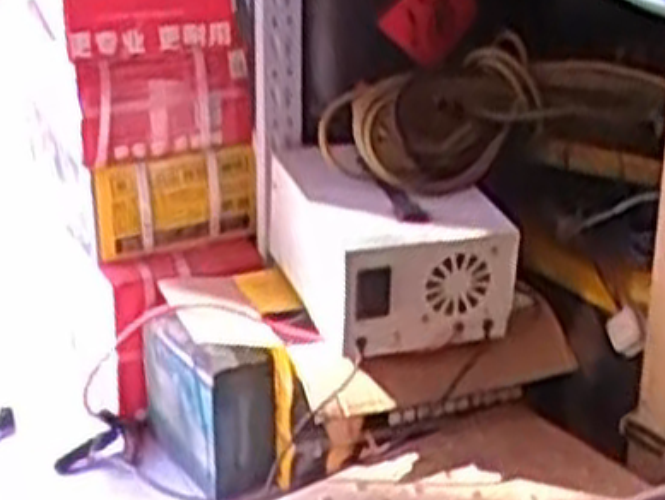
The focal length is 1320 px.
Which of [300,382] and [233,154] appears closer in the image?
[300,382]

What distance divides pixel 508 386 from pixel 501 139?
0.275 metres

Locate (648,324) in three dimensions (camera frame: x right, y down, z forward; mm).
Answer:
(326, 77, 1349)

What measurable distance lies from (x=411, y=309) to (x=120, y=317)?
0.351m

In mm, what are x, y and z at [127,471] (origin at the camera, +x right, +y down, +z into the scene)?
(-234, 253, 1515)

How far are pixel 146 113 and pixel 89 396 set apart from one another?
33.0 cm

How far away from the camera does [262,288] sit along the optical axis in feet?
4.900

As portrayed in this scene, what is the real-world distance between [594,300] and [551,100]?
23.0 cm

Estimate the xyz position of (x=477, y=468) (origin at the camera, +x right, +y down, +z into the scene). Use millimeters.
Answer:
(149, 224, 1351)

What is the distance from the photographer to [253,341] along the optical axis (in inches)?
56.27

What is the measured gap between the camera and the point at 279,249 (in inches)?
61.31

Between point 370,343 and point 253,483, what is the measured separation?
0.245m

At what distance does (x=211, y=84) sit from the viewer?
1544mm

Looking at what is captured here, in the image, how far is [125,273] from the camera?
1.532 m

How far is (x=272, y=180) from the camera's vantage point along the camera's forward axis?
1572 millimetres

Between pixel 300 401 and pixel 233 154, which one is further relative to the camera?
pixel 233 154

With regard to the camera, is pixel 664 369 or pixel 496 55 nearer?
pixel 664 369

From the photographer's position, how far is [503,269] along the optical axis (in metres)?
1.386

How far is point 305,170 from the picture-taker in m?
1.481

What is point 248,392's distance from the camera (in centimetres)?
144.9

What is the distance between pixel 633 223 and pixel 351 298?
0.314 metres
